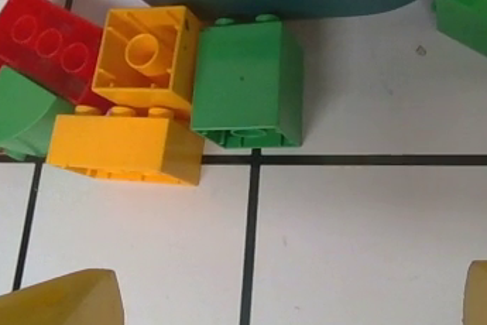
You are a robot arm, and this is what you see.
Input: Would choosing the green brick at (247, 91) be an error if the request was for whichever of the green brick at (247, 91) and the orange-yellow lego at (126, 147) is further right in the image?
Output: No
Input: If you cut out the green brick at (247, 91) and the orange-yellow lego at (126, 147) and pasted them in a row reversing their left-to-right order, which would be leftmost, the green brick at (247, 91) or the orange-yellow lego at (126, 147)?
Output: The green brick
Input: In top-left-origin pixel coordinates, is the y of the orange-yellow lego at (126, 147) minus the y of the green brick at (247, 91) negative or positive?
Output: Positive
